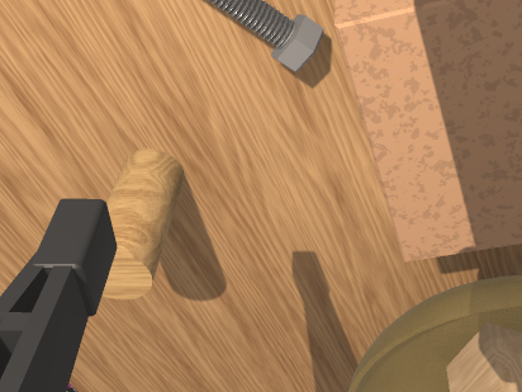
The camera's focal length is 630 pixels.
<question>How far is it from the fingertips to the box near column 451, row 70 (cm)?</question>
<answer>4.9 centimeters.</answer>
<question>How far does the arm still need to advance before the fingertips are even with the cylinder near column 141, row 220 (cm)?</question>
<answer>7.9 centimeters.</answer>
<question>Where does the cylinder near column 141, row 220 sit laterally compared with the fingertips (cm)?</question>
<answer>Best guess: 7.6 centimeters left.</answer>
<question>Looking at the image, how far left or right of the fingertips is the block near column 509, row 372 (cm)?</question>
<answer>Roughly 8.6 centimeters right.</answer>
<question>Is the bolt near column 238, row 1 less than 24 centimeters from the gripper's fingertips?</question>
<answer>yes</answer>
